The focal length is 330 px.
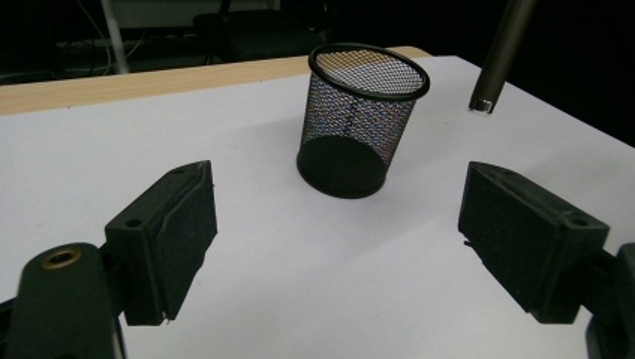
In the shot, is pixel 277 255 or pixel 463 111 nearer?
pixel 277 255

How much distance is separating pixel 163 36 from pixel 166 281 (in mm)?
2217

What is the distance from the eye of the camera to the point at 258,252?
0.221m

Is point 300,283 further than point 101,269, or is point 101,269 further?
point 300,283

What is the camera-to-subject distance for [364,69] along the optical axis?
0.277 meters

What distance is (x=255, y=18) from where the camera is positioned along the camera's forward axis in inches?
47.13

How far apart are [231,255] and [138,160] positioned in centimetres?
12.2

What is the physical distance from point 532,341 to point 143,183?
0.961 ft

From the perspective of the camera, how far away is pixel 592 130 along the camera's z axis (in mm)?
455

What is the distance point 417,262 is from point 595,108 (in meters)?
0.725

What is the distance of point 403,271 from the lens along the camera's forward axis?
9.02 inches

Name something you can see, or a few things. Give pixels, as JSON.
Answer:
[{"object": "black mesh cup", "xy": [360, 127]}]

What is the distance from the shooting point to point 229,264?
211 millimetres

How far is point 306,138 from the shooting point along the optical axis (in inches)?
10.47

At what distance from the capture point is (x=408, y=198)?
0.939 feet

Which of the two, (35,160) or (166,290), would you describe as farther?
(35,160)

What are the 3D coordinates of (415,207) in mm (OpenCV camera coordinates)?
(84, 24, 279)

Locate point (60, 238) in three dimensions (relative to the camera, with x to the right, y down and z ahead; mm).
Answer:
(-163, 37, 204)
